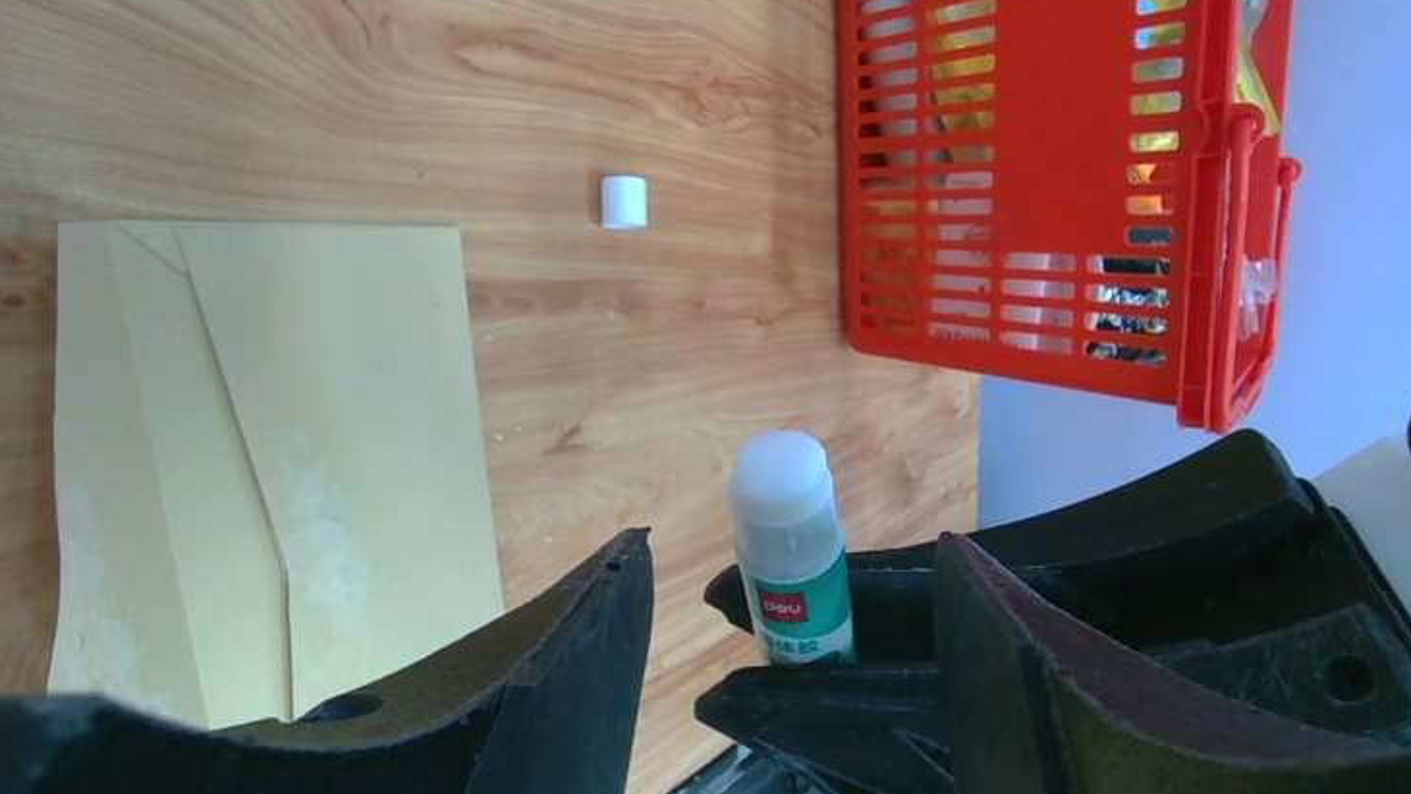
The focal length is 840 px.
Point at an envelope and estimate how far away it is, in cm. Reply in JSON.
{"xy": [280, 551], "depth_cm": 27.1}
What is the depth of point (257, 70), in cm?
25.4
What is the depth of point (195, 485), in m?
0.249
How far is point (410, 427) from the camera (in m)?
0.307
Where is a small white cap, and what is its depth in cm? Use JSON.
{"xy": [780, 493], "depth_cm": 13.6}
